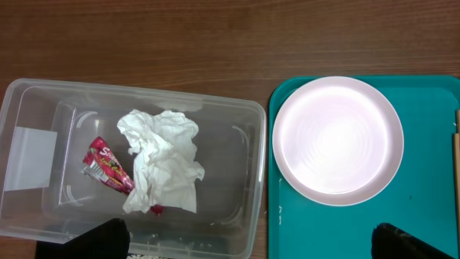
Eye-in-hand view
(1) Estimate the sideways and vertical offset of the teal tray at [319, 239] from the gripper's line of sight.
Solution: Right 0.100 meters, then down 0.219 meters
(2) Measure the sideways offset of the plate at [339, 141] from the jaws.
Solution: Right 0.132 meters
(3) In this picture, how far from the camera is the teal tray at [319, 239]?
Solution: 0.372 meters
(4) In the approach direction, what's the distance between the fingertips and the red wrapper at [103, 168]?
Solution: 0.229 meters
(5) How much do the fingers need to go left or right to get in line with the tissue at [159, 134]?
Solution: Left 0.126 meters
(6) So is the red wrapper at [103, 168] left of the fingers, or right of them?
Solution: Left
